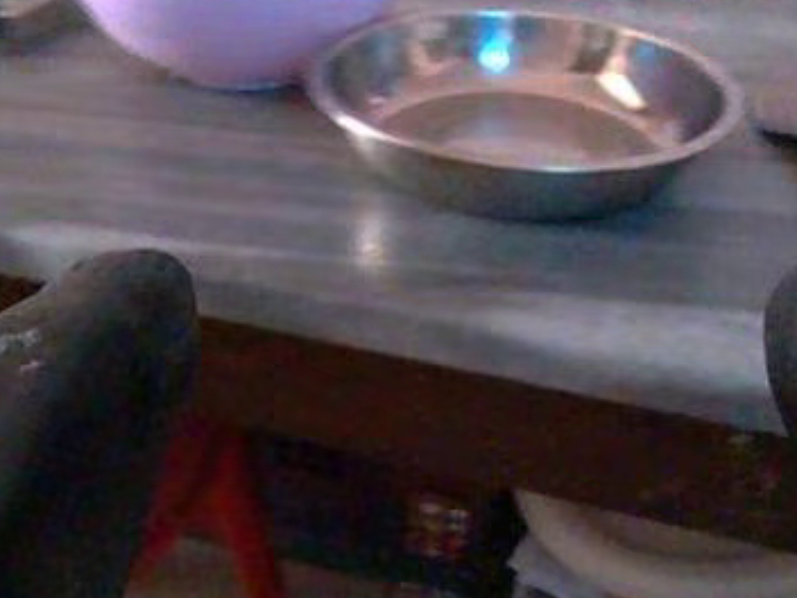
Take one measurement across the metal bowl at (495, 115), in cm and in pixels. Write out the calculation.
True span ≈ 12.8 cm
Opposite edges: (329, 115), (739, 115)
Apparent span = 739 - 329 = 410 px
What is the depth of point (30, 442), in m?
0.064
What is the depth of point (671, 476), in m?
0.247
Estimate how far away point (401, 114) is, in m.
0.327
